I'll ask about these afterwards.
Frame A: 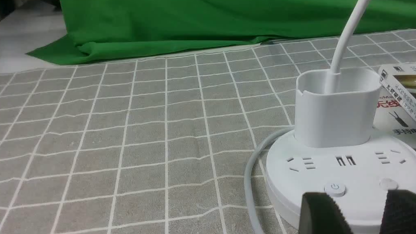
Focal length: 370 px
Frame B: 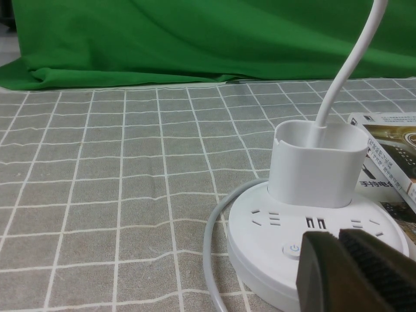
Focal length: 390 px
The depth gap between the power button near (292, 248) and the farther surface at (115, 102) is 271 millimeters.
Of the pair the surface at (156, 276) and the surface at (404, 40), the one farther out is the surface at (404, 40).
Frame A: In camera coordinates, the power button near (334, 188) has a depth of 290 millimeters.
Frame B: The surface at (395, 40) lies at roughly 614 millimeters from the camera.
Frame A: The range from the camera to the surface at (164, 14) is 610 millimeters.
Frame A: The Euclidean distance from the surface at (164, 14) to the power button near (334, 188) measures 428 millimeters.
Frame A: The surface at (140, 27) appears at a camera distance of 622 millimeters.
